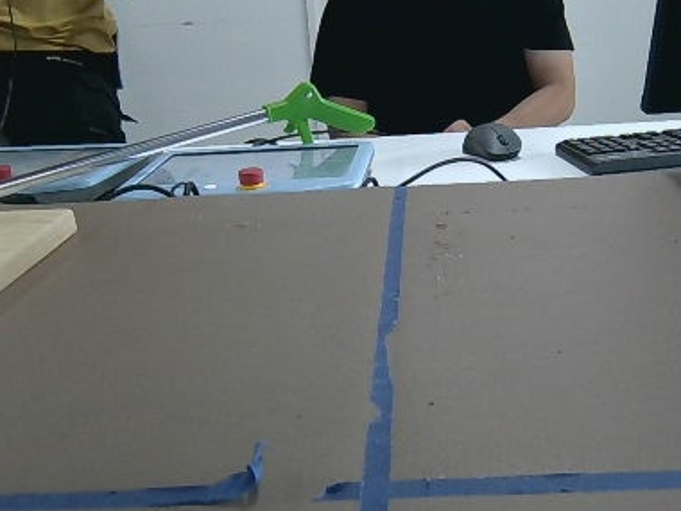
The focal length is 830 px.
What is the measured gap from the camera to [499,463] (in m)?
0.298

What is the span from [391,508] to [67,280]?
0.311 m

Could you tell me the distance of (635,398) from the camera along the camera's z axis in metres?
0.332

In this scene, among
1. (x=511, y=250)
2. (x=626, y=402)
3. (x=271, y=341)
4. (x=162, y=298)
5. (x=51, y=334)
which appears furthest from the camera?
(x=511, y=250)

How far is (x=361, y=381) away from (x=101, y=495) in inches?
4.70

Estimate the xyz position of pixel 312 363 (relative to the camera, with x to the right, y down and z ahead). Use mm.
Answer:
(-13, 50, 388)

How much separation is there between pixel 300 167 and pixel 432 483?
0.802 meters

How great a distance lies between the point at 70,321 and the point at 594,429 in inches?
11.20

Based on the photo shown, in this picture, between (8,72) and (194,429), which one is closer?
(194,429)

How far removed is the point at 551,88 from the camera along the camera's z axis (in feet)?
5.087

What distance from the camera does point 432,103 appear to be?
5.221 feet

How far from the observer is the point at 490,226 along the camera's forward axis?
555 mm

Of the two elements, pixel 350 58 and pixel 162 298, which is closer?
pixel 162 298

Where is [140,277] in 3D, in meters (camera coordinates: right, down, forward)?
(-0.122, 0.013, 0.516)

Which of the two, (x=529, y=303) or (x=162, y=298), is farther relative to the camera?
(x=162, y=298)

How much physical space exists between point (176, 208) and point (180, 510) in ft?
1.278

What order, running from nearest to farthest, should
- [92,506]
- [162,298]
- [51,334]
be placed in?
[92,506] < [51,334] < [162,298]

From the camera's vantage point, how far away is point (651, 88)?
0.689m

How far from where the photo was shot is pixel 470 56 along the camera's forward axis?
5.112 feet

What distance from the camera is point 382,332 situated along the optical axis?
0.413 m

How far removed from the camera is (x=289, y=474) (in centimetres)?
30.4

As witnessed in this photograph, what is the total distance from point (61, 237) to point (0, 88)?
128.5 centimetres

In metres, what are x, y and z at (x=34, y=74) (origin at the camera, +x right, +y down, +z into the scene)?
(-0.603, -0.358, 1.698)
